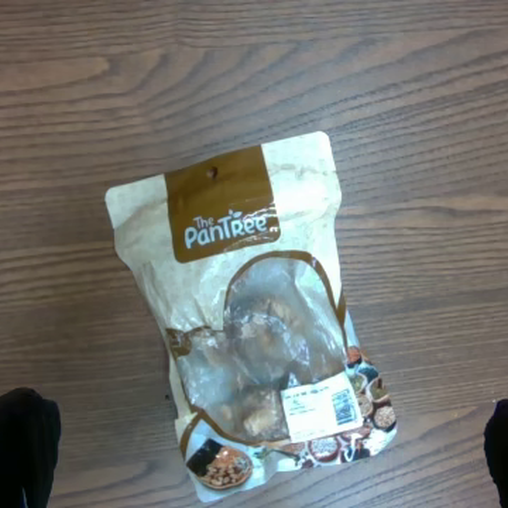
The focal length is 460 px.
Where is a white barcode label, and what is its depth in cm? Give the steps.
Position in the image: (319, 404)
Endpoints: (286, 418), (354, 398)
Size in pixels = sqrt((354 - 286)^2 + (418 - 398)^2) = 71 px
Actual size ≈ 4.7 cm
Distance from the camera = focal length * actual size / size in pixels = 460 * 4.7 / 71 = 30.5 cm
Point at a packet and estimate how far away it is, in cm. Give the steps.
Position in the image: (226, 244)
Endpoints: (212, 159), (300, 468)
Size in pixels = sqrt((300 - 212)^2 + (468 - 159)^2) = 321 px
Actual size ≈ 21.7 cm
Distance from the camera = focal length * actual size / size in pixels = 460 * 21.7 / 321 = 31.1 cm
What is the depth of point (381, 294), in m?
0.341
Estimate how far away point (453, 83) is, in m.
0.335
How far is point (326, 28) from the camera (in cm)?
32.2
